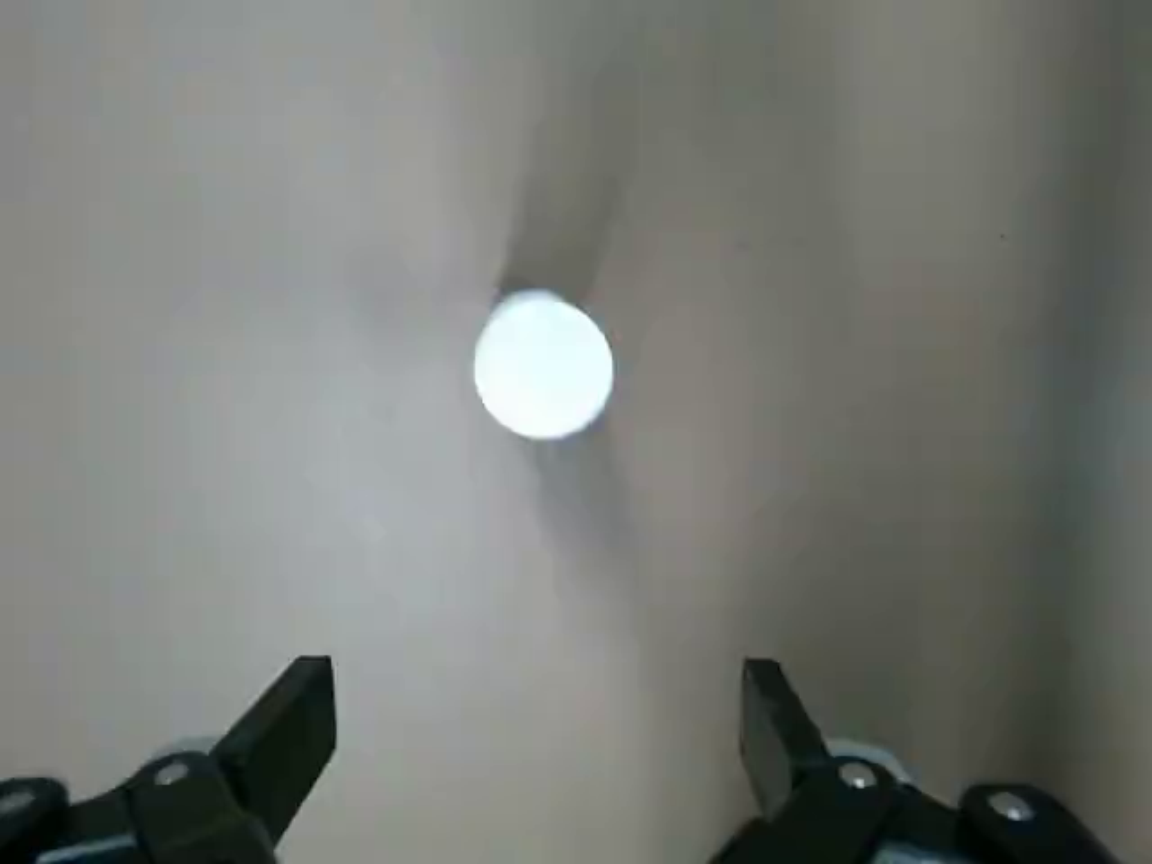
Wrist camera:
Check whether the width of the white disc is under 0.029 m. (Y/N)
N
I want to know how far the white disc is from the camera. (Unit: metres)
~0.302 m
